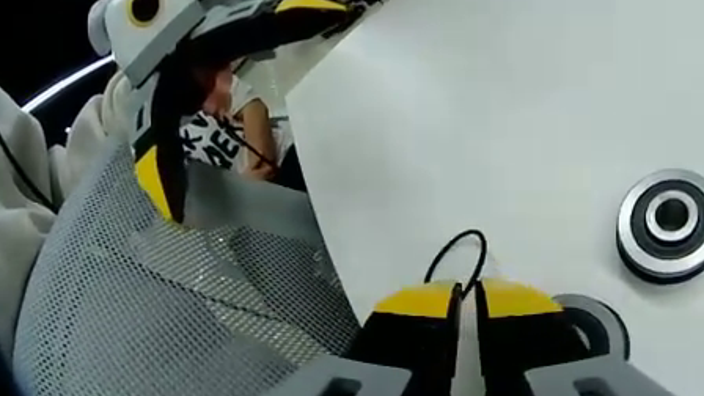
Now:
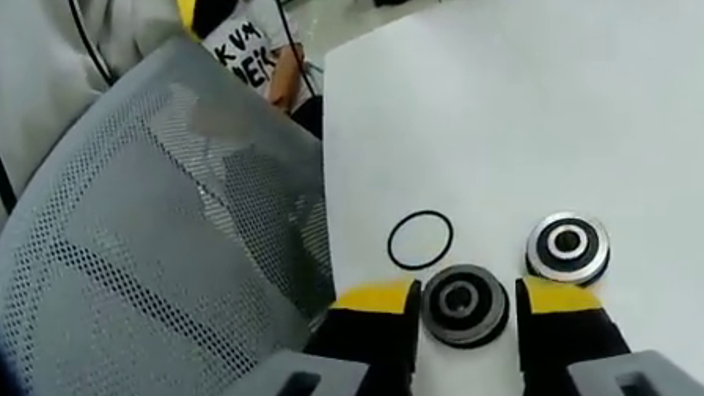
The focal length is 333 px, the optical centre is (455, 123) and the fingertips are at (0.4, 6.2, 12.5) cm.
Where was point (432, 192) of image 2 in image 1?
[457, 212]
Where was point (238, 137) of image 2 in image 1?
[223, 225]
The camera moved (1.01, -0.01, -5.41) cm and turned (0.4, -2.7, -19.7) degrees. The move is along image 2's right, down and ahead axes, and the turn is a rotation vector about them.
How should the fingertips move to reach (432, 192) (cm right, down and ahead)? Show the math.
Same point in image 1: (457, 212)
Lens distortion: small
Corrected for the turn = (457, 212) rotated by (-0.4, 2.7, 19.7) degrees = (442, 213)
Parallax in y = 213 - 192 = 21 px
Pixels from centre = 213 - 123 = 90 px
Depth = (focal length * move down - pixels from centre * move ahead) / parallax = (333 * (-0.01) - 90 * (-5.41)) / 21 = (-3.33 - (-486.9)) / 21 = 483.57 / 21 = 23.0 cm
Right of the camera = (x - centre x) * depth / focal length = (432 - 455) * 23.0 / 333 = -1.6 cm
Down from the camera = (y - centre y) * depth / focal length = (192 - 123) * 23.0 / 333 = 4.8 cm
From the fingertips = (right, down, depth) - fingertips = (-1.6, 4.8, 23.0) - (0.4, 6.2, 12.5) = (-2.0, -1.4, 10.5) cm
If I closed now, would that point be between the fingertips? no
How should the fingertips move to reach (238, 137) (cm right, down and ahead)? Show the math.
Same point in image 1: (223, 225)
Lens distortion: too large to triangulate
Depth ≈ 24.5 cm
Right of the camera ≈ -18.8 cm
Down from the camera ≈ 1.2 cm
From the fingertips = (right, down, depth) - fingertips = (-18.8, 1.2, 24.5) - (0.4, 6.2, 12.5) = (-19.2, -5.0, 12.0) cm
If I closed now, would that point be between the fingertips? no
